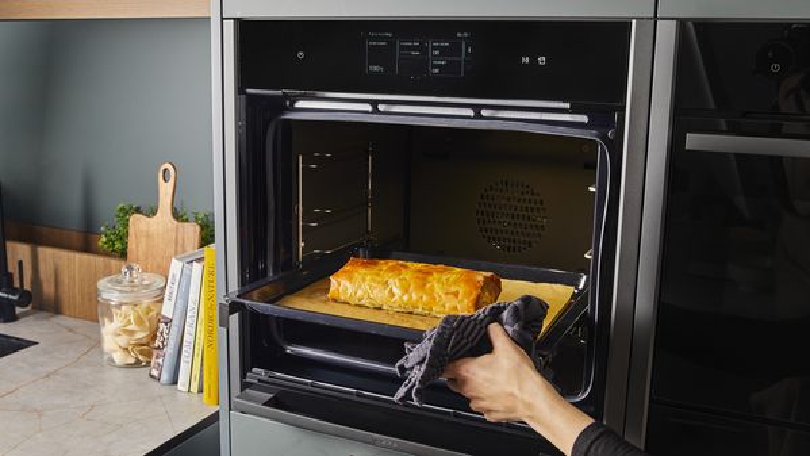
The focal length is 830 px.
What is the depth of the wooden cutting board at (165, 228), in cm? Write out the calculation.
Edges: (165, 162), (164, 276)
Actual size ≈ 27.7 cm
Size in pixels = √((165 − 164)² + (276 − 162)²) = 114 px
Distance = focal length × actual size / size in pixels = 830 × 27.7 / 114 = 201.7 cm
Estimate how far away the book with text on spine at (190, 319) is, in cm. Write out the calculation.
Edges: (197, 261), (182, 391)
Actual size ≈ 27.4 cm
Size in pixels = √((197 − 182)² + (391 − 261)²) = 131 px
Distance = focal length × actual size / size in pixels = 830 × 27.4 / 131 = 173.6 cm
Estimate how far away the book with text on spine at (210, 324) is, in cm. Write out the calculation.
Edges: (210, 245), (210, 405)
Actual size ≈ 32.6 cm
Size in pixels = 405 − 245 = 160 px
Distance = focal length × actual size / size in pixels = 830 × 32.6 / 160 = 169.1 cm
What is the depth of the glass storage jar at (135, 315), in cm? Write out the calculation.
Edges: (130, 263), (130, 367)
Actual size ≈ 23.3 cm
Size in pixels = 367 − 263 = 104 px
Distance = focal length × actual size / size in pixels = 830 × 23.3 / 104 = 186.0 cm
